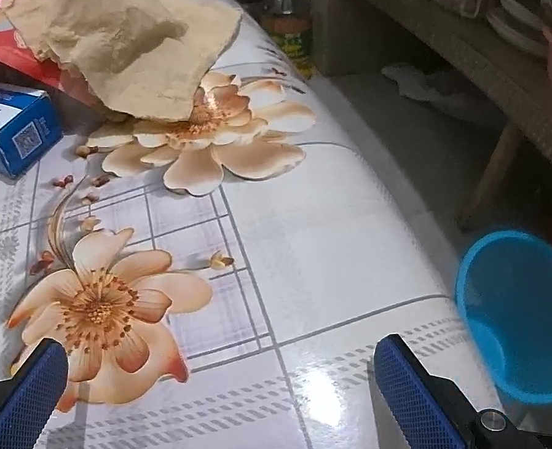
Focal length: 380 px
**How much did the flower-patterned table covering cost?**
I can't tell from the photo.

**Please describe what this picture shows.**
A gripper's two fingers reach over a table with a flower-patterned covering, with crumpled brown paper and a blue box at the upper left and a round blue plastic container below the table on the right.

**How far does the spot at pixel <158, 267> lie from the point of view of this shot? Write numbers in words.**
fifteen centimetres

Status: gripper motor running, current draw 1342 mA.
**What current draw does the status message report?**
The reported current draw is 1342 mA.

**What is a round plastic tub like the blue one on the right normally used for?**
Holding water or other things.

